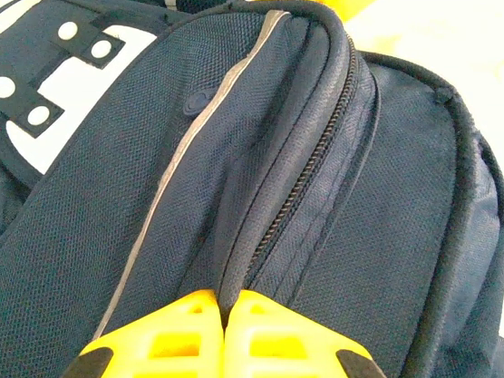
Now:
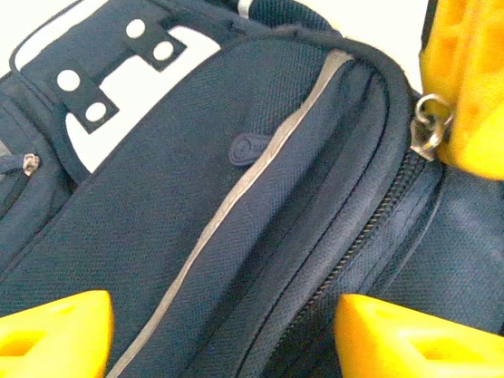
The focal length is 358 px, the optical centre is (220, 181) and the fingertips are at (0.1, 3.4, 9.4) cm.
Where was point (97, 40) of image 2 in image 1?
[26, 47]
